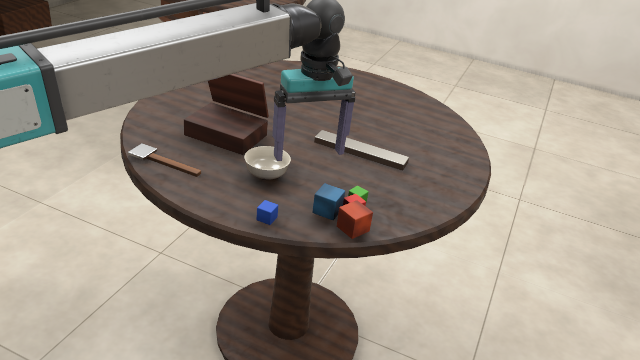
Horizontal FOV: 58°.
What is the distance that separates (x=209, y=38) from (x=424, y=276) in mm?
1640

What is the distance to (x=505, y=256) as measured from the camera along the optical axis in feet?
7.93

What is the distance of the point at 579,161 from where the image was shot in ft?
10.49

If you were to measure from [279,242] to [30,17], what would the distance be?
3.37 m

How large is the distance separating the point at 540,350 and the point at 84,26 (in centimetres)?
182.9

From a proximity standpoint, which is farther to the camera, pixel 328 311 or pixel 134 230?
pixel 134 230

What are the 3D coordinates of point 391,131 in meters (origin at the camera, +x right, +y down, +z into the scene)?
(0.195, -0.132, 1.570)

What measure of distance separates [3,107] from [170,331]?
1.35m

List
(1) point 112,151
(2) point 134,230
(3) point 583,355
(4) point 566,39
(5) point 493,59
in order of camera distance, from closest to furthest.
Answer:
(3) point 583,355
(2) point 134,230
(1) point 112,151
(4) point 566,39
(5) point 493,59

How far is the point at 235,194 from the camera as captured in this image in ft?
4.08

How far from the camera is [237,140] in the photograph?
53.82 inches

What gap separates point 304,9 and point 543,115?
10.111 ft

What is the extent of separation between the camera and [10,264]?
81.57 inches

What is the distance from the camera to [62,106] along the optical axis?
2.395ft

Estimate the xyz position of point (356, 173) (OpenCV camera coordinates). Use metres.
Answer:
(0.087, -0.015, 1.369)

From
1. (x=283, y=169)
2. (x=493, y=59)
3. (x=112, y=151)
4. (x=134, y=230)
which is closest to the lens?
(x=283, y=169)

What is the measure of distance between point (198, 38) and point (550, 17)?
12.499ft

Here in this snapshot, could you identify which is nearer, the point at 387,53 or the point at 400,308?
the point at 400,308

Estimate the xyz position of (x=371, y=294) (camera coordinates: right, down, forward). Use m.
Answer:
(0.191, 0.425, 2.141)

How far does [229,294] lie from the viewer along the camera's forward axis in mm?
2064

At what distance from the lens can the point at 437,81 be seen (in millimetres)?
3953

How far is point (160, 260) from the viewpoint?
217.3 centimetres

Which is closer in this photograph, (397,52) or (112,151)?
(112,151)
